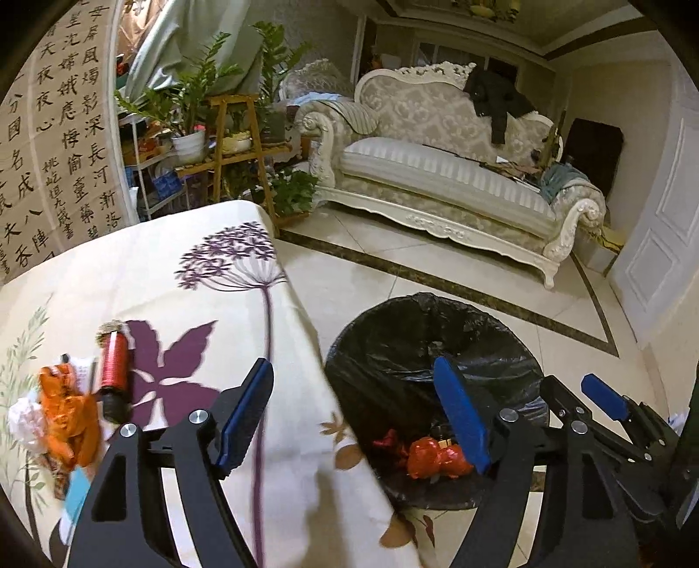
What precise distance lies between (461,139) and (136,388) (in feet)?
6.630

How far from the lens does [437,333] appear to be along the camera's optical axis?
0.374 metres

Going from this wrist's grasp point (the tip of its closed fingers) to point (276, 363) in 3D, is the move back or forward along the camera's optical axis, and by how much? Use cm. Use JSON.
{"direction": "forward", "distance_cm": 4.3}

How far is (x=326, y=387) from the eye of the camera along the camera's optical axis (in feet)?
0.544

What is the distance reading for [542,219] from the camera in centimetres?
111.8

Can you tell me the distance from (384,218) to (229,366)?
5.234ft

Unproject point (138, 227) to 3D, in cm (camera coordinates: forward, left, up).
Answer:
(28.8, 31.2, 9.6)

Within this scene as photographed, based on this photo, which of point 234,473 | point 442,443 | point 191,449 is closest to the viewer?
point 191,449

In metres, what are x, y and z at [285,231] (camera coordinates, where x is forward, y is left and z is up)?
(1.438, 0.379, 0.344)

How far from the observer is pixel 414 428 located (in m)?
0.295

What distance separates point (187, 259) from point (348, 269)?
102.9 cm

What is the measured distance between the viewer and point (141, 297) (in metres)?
0.200

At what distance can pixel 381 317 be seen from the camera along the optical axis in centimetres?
34.0

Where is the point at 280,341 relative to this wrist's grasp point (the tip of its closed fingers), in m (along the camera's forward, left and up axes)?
(0.057, 0.052, 0.000)

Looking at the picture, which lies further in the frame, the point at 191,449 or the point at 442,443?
the point at 442,443

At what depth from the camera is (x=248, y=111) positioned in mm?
863

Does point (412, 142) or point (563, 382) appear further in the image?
point (412, 142)

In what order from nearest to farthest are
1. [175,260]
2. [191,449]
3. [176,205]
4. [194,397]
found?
[191,449] < [194,397] < [175,260] < [176,205]

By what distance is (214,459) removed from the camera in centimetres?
5.7

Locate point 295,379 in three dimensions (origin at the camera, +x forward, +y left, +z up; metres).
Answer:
(0.166, 0.037, -0.056)

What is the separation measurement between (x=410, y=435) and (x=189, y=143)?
120.0 cm

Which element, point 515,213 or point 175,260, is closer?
point 175,260

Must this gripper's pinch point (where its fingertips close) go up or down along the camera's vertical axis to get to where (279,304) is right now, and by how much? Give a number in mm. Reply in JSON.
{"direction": "up", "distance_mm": 26}

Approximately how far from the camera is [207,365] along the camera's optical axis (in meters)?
0.164

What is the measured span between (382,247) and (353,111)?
0.890 meters

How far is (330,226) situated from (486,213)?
876mm

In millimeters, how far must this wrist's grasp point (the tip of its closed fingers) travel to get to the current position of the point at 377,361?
214
